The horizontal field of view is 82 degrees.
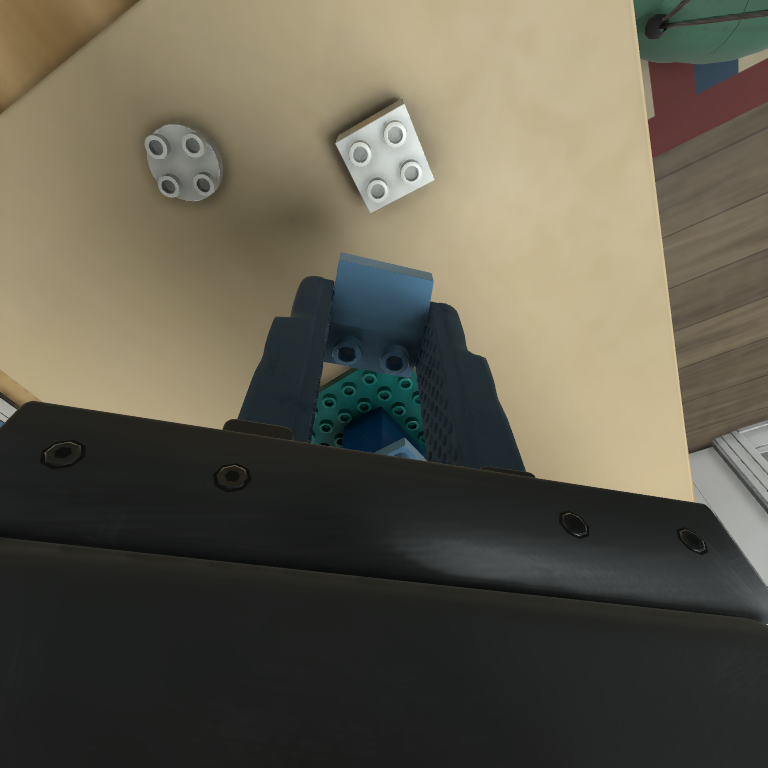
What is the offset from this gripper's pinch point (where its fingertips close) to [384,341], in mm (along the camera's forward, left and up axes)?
(-7, -3, -9)

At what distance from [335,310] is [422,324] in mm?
29

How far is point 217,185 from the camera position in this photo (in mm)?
204

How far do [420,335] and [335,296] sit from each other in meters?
0.030

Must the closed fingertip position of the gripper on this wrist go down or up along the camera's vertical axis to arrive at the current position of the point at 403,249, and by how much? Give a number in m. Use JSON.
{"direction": "up", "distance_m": 0.047}

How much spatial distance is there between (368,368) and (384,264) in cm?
3.5

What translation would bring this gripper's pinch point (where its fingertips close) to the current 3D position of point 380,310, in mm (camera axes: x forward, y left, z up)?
(-9, -2, 0)

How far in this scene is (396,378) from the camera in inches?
10.77

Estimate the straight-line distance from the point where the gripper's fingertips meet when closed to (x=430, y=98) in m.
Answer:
0.109

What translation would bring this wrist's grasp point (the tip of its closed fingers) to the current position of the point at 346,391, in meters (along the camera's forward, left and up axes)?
(0.127, 0.021, -0.028)

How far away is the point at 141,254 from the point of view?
0.753 feet

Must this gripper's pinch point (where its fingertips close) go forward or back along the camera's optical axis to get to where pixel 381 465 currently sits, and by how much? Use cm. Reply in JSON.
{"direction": "back", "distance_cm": 8.4}

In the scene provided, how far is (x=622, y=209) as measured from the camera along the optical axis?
218 millimetres

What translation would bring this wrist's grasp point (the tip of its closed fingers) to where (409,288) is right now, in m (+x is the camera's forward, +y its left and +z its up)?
(-0.008, -0.011, 0.008)

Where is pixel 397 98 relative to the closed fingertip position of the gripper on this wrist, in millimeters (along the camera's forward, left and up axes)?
(38, -9, 99)

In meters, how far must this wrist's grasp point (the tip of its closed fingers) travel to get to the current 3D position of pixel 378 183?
0.072

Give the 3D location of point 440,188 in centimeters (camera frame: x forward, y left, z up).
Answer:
(21.1, -2.7, 9.4)

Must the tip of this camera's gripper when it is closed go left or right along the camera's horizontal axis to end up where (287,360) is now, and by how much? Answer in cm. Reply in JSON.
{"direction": "left", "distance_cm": 2.0}

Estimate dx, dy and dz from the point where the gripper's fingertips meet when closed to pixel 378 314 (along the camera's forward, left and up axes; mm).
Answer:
(-9, -1, -1)

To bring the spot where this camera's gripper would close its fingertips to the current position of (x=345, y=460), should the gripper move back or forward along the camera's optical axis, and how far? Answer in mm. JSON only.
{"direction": "back", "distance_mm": 85}
